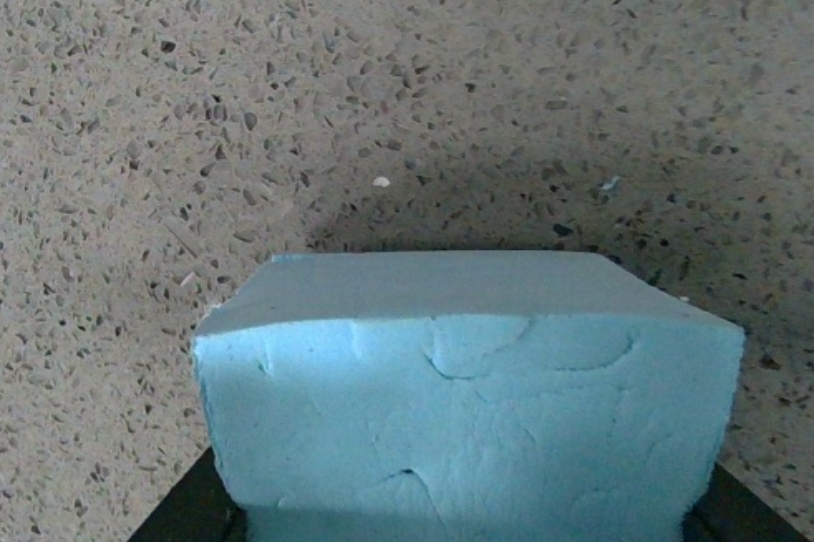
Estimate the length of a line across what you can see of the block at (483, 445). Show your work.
Actual size ≈ 5.4 cm
Endpoints: (213, 445), (720, 445)
Apparent size = 720 − 213 = 507 px
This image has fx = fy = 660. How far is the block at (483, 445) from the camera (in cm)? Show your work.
Depth = focal length × actual size ÷ apparent size = 660 × 5.4 ÷ 507 = 7.0 cm
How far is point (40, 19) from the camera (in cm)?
14.4
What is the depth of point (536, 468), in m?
0.069
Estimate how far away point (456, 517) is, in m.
0.070
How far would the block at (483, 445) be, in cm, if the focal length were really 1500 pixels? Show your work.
Depth = focal length × actual size ÷ apparent size = 1500 × 5.4 ÷ 507 = 16.0 cm
